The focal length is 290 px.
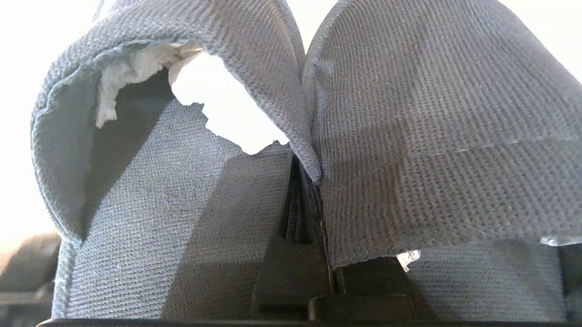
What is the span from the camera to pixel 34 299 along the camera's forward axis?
0.35 metres

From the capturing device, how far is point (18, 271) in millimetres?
384

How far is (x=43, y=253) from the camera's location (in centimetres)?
40.7

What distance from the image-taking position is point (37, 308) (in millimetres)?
343

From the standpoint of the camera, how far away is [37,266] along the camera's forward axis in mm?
391

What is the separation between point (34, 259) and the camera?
39.9 cm

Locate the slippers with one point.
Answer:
(408,136)
